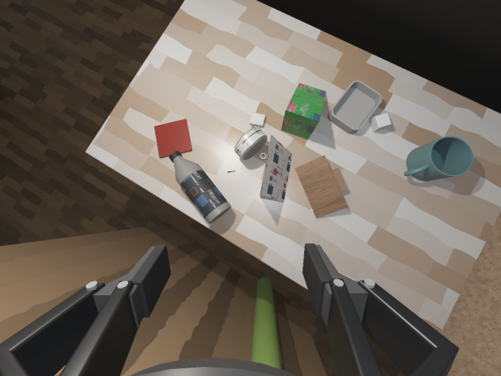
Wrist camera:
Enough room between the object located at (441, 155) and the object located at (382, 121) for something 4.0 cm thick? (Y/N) Y
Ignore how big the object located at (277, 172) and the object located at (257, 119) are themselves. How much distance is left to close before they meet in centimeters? 5.6 cm
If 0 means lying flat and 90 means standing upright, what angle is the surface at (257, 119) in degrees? 0 deg
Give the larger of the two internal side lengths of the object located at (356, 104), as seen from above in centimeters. 10.8 cm
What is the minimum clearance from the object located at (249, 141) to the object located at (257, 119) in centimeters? 1.4 cm
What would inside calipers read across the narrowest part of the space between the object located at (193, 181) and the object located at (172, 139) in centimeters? 1.7 cm
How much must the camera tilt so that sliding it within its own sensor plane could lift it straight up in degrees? 83 deg
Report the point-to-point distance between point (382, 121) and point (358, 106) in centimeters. 7.4 cm
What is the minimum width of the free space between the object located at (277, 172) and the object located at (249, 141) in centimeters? 1.7 cm
